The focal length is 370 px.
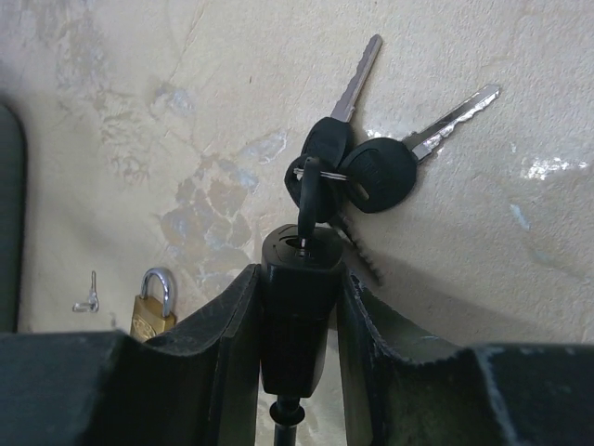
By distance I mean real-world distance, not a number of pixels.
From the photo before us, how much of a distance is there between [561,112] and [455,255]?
0.057 meters

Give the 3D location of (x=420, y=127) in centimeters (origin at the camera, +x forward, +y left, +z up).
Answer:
(13.8, -4.4, 3.8)

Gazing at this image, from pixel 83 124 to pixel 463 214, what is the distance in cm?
30.5

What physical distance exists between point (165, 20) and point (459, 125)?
0.197 meters

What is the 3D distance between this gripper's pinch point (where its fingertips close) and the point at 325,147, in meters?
0.052

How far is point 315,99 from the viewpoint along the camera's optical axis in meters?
0.166

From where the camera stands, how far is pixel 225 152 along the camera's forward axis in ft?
0.663

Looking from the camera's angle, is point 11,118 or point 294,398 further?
point 11,118

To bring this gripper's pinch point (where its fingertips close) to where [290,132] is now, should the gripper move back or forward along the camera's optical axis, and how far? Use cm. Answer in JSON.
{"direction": "forward", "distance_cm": 2.5}

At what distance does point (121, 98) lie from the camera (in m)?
0.263

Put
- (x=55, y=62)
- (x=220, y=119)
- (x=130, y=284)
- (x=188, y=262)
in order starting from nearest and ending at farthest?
(x=220, y=119)
(x=188, y=262)
(x=130, y=284)
(x=55, y=62)

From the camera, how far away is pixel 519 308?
0.122 meters

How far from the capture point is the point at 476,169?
12.8 centimetres

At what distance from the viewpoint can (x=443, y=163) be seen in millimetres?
134

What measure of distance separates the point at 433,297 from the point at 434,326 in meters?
0.011

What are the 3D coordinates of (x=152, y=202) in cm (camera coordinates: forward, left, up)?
(24.6, 10.2, 1.8)

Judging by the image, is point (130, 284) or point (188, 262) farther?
point (130, 284)

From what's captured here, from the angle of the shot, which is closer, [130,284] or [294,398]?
[294,398]

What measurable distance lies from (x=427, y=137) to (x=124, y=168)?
219 mm

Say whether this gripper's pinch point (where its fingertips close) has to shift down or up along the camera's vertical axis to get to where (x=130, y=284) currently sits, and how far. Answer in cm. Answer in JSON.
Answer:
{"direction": "down", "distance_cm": 2.4}

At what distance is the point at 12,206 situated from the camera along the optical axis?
0.373 m

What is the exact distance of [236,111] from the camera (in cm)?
19.5

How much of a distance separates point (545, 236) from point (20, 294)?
0.501 m

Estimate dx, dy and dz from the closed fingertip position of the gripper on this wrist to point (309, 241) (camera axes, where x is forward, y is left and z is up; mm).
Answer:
(-16, -3, 13)

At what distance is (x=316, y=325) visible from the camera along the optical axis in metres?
0.128

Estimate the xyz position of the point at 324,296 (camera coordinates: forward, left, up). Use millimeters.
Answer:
(123, -7, -23)

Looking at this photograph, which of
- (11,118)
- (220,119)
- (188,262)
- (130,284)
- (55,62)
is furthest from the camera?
(11,118)
